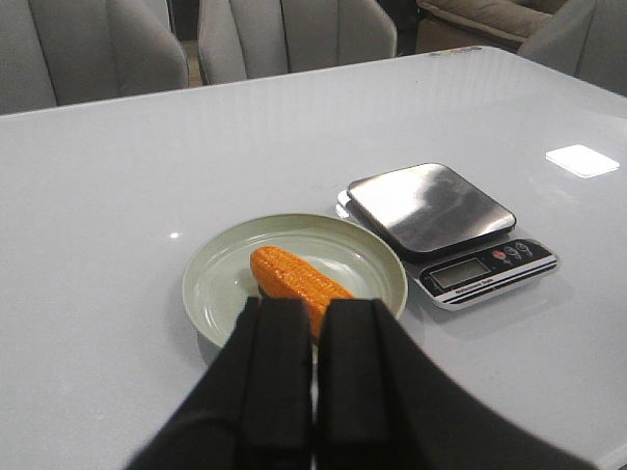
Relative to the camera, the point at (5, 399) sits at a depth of 38.4 cm.
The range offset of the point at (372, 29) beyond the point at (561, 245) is 64.2 cm.
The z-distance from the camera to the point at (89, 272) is 49.9 cm.
